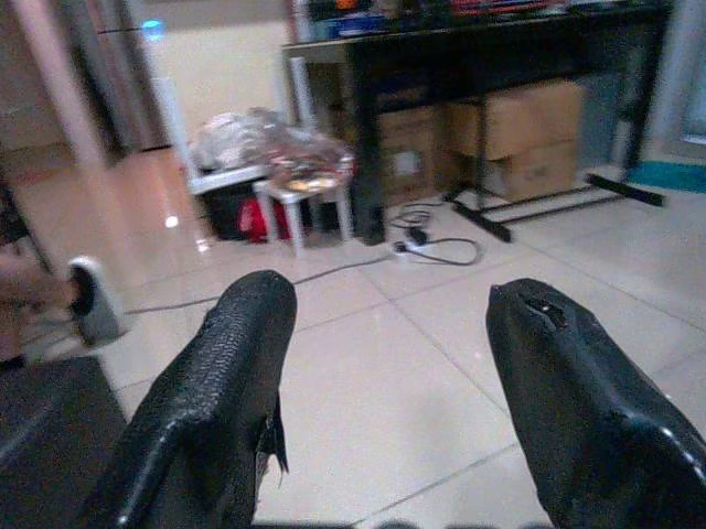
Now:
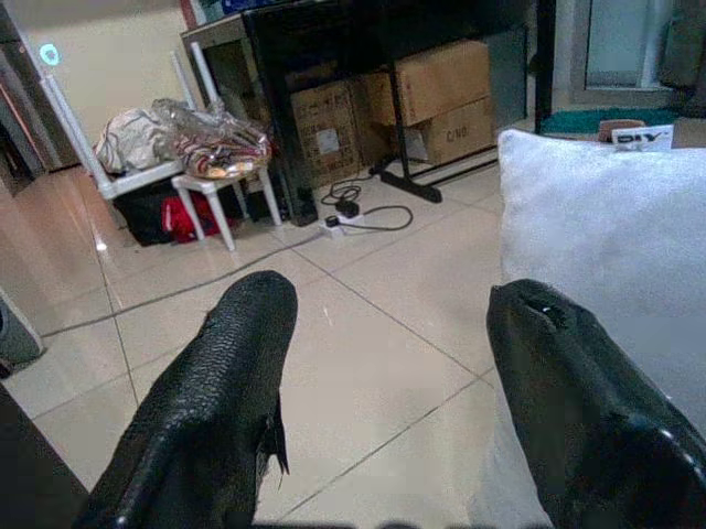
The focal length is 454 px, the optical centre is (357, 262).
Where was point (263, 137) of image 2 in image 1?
[346, 156]
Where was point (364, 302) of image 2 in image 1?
[422, 336]
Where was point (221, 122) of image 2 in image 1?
[310, 139]
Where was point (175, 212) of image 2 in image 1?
[252, 213]
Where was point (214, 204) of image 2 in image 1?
[290, 214]
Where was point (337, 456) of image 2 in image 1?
[379, 490]
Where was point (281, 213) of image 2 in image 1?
[351, 229]
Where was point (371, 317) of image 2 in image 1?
[427, 354]
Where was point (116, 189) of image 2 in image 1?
[203, 185]
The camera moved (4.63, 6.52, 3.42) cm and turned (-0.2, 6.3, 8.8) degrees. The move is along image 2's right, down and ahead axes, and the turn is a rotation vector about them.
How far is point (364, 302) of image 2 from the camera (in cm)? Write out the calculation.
Match in image 1: (422, 336)
Lens distortion: small
Corrected for the turn = (422, 336) rotated by (0.2, -6.3, -8.8) degrees = (382, 327)
Disparity in y = 327 - 302 = 25 px
Pixels from centre = 327 - 262 = 65 px
Depth = (focal length × move down - pixels from centre × move ahead) / disparity = (454 × 6.52 - 65 × 3.42) / 25 = (2960.08 - 222.3) / 25 = 2737.78 / 25 = 109.5 cm
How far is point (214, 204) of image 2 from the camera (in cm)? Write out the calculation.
Match in image 1: (290, 214)
Lens distortion: small
Corrected for the turn = (290, 214) rotated by (0.2, -6.3, -8.8) degrees = (231, 226)
Disparity in y = 226 - 204 = 22 px
Pixels from centre = 226 - 262 = -36 px
Depth = (focal length × move down - pixels from centre × move ahead) / disparity = (454 × 6.52 - (-36) × 3.42) / 22 = (2960.08 - (-123.12)) / 22 = 3083.2 / 22 = 140.1 cm
